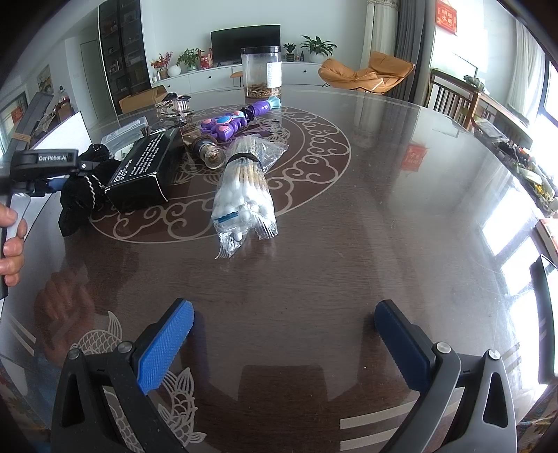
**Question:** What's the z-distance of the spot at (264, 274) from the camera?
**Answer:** 13.2 centimetres.

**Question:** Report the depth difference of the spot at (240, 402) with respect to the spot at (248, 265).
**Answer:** -5.2 centimetres.

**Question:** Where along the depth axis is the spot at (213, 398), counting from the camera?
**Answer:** 8.5 centimetres.

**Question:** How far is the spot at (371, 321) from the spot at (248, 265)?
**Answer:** 8.4 centimetres.

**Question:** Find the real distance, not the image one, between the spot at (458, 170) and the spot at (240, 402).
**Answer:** 36.9 centimetres.

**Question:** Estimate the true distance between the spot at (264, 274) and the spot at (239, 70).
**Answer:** 300.8 centimetres.

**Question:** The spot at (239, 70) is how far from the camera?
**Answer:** 211.6 centimetres.

